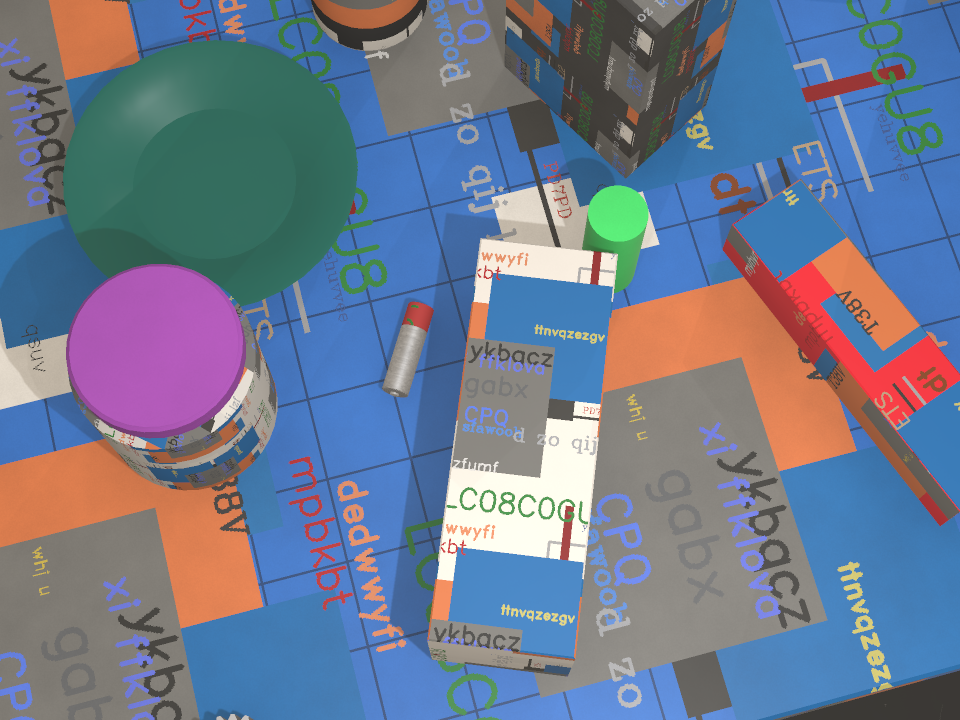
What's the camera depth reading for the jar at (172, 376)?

Around 75.6 centimetres

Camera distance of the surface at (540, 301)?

Around 80.8 centimetres

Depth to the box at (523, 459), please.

Around 78.4 centimetres

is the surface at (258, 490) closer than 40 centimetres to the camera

No

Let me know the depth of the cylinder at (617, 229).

Around 81.5 centimetres

